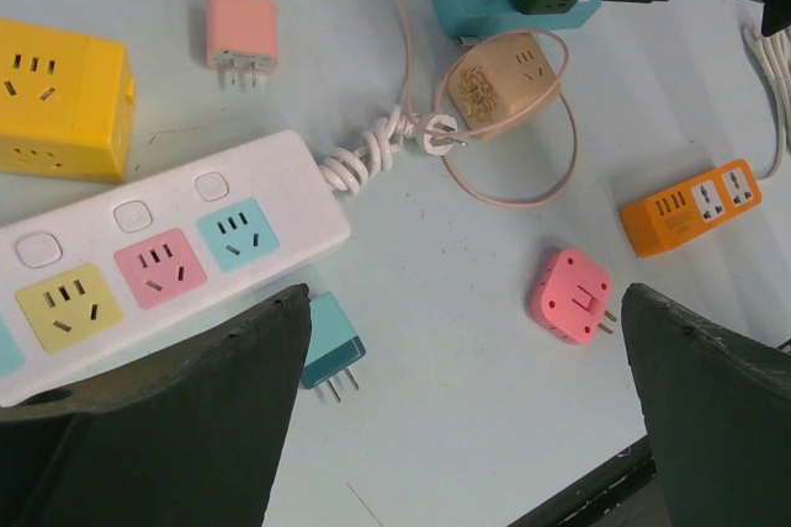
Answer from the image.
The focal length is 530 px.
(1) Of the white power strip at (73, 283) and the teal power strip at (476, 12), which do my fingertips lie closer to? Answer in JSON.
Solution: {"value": "white power strip"}
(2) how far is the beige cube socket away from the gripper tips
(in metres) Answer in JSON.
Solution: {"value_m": 0.264}
